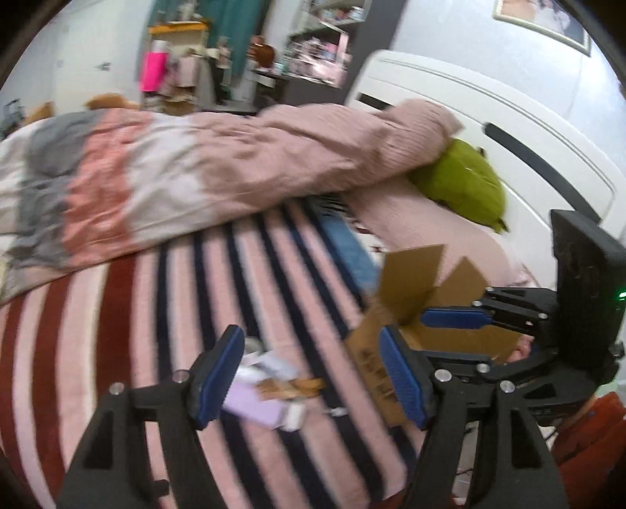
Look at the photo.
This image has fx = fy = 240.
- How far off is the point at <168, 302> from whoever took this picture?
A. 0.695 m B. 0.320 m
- B
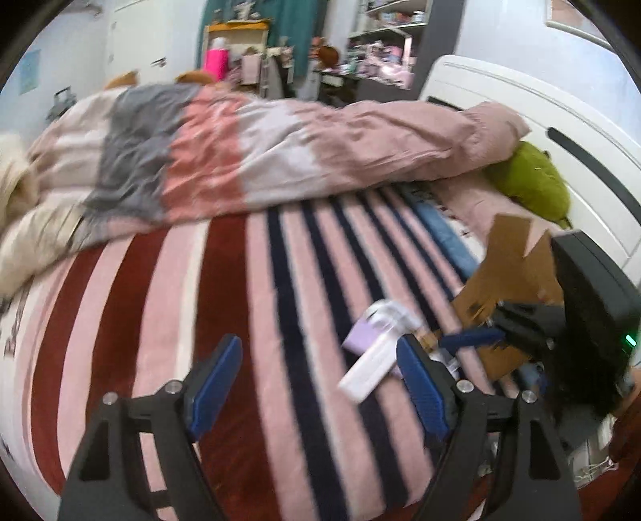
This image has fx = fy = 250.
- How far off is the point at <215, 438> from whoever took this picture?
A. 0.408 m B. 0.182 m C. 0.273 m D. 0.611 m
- B
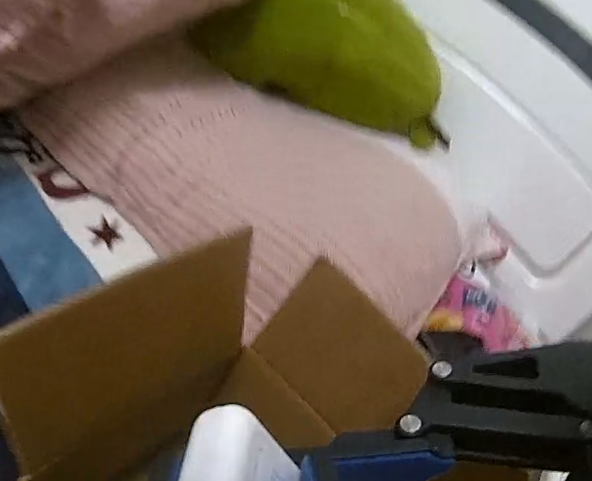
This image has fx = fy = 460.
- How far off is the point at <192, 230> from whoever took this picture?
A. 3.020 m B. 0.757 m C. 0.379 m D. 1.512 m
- C
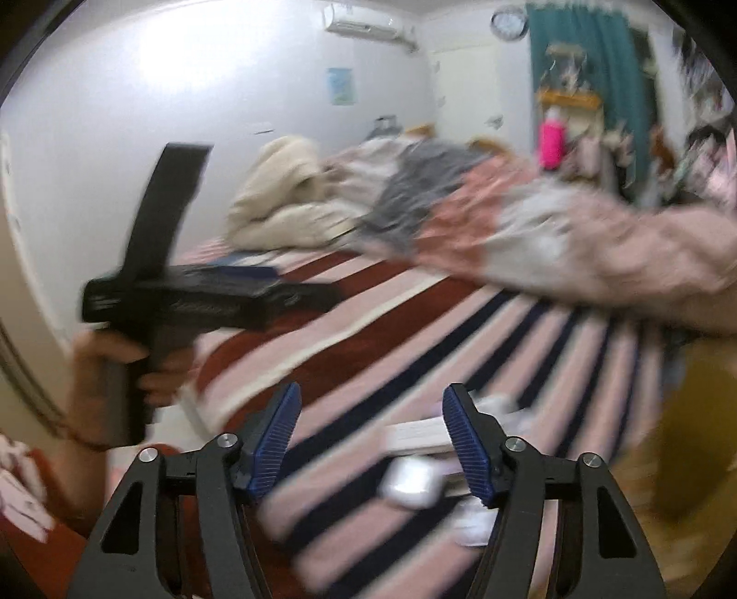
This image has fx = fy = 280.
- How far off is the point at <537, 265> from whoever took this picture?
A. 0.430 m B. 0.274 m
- A
